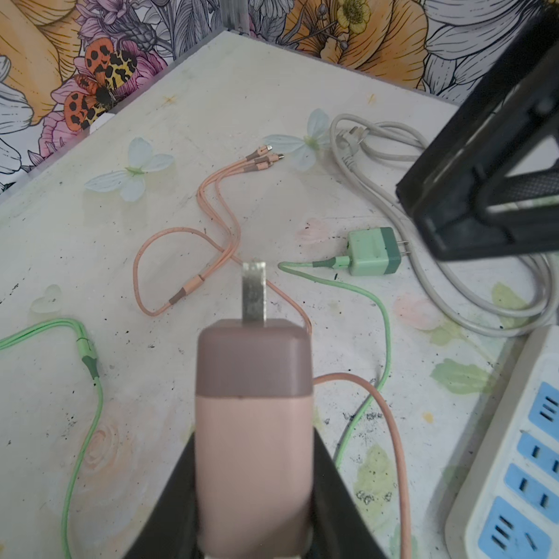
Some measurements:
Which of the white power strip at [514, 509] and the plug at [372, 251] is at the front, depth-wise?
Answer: white power strip
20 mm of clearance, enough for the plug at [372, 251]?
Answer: no
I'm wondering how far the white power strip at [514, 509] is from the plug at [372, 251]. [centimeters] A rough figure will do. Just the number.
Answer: 20
